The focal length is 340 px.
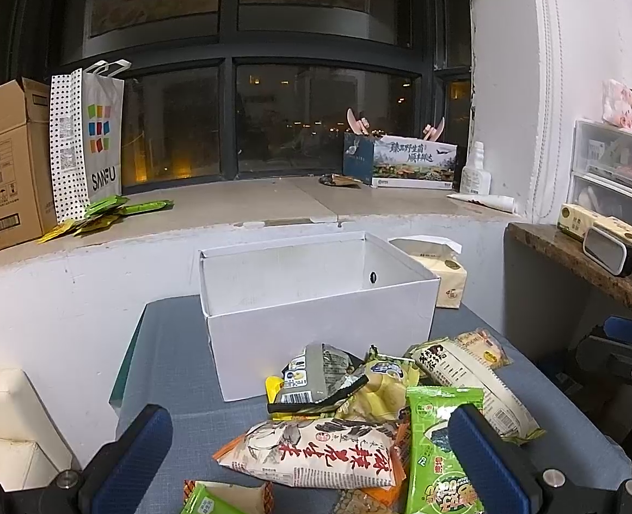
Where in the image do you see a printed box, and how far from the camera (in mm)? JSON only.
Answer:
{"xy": [401, 161], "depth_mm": 959}

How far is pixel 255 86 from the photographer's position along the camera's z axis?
1.01 m

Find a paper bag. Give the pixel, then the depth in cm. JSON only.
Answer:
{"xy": [88, 142], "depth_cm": 69.0}

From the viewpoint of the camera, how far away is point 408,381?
33.2 centimetres

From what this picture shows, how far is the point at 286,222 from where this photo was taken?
615mm

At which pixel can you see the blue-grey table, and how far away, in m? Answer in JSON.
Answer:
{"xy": [189, 368], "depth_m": 0.408}

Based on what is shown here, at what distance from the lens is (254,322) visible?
33.1 centimetres

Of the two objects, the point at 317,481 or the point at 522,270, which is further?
the point at 522,270

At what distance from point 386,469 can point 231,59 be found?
3.683 ft

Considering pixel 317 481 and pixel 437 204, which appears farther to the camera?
pixel 437 204

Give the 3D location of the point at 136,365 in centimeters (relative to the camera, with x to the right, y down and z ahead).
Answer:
(-25.8, 14.6, 41.1)

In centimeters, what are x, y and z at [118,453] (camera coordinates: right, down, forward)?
(-5.4, 5.0, 6.7)

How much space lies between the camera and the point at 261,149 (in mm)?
1096

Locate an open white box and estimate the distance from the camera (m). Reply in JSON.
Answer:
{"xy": [319, 314], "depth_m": 0.357}

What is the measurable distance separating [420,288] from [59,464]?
94.2 centimetres

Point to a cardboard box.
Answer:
(4,167)

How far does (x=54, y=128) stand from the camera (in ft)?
1.95

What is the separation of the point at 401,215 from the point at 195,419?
54.1 centimetres

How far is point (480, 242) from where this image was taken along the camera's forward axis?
762mm

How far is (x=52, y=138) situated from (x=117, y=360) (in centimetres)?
57.2

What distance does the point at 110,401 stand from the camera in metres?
0.62

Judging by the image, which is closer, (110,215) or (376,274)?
(376,274)
